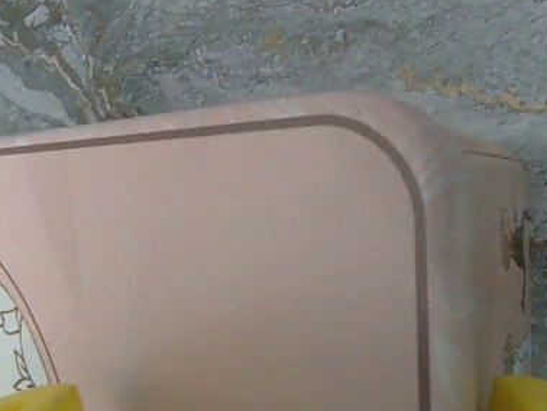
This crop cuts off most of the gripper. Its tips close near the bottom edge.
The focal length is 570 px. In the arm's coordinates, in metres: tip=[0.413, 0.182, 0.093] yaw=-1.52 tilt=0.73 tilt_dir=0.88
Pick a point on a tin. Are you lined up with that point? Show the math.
Tin: at (219, 324)
Going straight down, the gripper lands at: (284, 408)
Error right in the picture ≈ -0.003 m
Error up in the picture ≈ 0.016 m
Picture right, in the arm's axes = (cos(yaw), sin(yaw)) = (cos(-1.52), sin(-1.52)) = (0.051, -0.999)
Picture up, in the arm's axes = (-sin(yaw), cos(yaw)) = (0.999, 0.051)
Move = error right · picture right + error up · picture up = -0.003 · (0.051, -0.999) + 0.016 · (0.999, 0.051) = (0.016, 0.004) m
Target = tip + move = (0.413, 0.182) + (0.016, 0.004) = (0.429, 0.186) m
Length of the move = √(0.016² + 0.004²) = 0.016 m
Lined up (within 0.02 m)? 0.016 < 0.02, so yes
